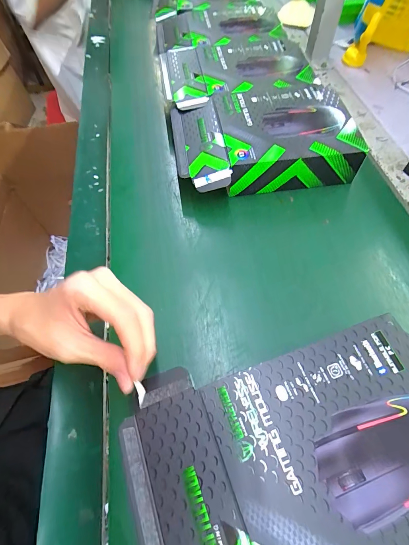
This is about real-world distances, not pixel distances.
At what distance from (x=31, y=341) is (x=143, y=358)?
0.088 meters

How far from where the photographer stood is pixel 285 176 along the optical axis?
38.1 cm

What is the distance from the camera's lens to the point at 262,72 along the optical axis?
18.30 inches

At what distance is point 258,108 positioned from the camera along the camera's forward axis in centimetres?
40.8

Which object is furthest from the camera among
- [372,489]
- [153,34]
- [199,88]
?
[153,34]

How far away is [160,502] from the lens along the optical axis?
0.637 ft

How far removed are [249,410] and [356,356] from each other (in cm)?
9.7

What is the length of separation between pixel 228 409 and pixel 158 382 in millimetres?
60

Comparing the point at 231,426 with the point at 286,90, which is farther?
the point at 286,90

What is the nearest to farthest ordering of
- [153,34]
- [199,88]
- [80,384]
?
[80,384] → [199,88] → [153,34]

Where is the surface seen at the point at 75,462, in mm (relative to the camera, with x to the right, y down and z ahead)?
(-113, 165, 249)

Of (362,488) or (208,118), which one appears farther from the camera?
(208,118)

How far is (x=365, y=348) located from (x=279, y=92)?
38.3 cm

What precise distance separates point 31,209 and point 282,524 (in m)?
1.120

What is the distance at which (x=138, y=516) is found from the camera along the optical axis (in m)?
0.191

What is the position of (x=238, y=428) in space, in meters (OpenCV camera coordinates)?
(0.025, 0.115, 0.211)

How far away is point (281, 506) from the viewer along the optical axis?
0.616 ft

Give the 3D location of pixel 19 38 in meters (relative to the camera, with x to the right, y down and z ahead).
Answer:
(-1.013, -1.278, 1.562)

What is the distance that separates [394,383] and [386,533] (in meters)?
0.094

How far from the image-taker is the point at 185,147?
1.286 feet

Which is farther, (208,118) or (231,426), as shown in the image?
(208,118)

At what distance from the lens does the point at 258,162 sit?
0.361 m

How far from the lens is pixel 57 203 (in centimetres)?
101.2
